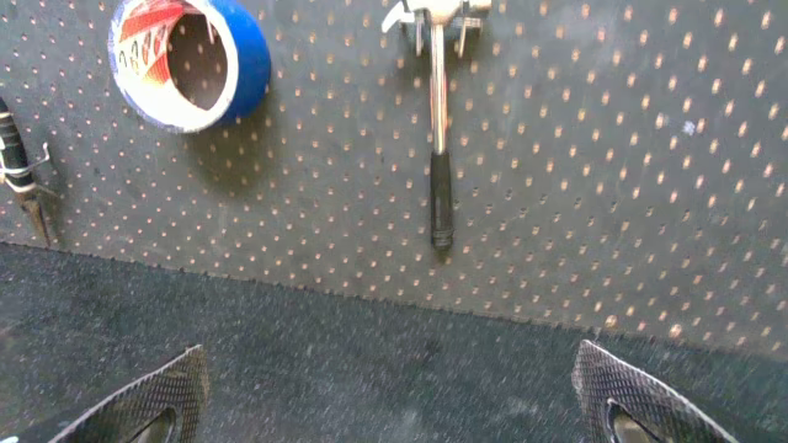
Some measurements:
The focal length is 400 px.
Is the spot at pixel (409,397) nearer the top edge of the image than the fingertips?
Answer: no
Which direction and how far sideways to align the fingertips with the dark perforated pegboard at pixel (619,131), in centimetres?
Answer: right: 15.5 cm
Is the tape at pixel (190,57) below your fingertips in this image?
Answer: no
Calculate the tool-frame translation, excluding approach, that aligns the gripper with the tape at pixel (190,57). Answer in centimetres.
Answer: left: 16.1 cm, up: 4.2 cm
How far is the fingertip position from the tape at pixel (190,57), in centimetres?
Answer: 30.8 cm
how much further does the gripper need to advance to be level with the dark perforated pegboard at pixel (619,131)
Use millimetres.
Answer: 208 mm
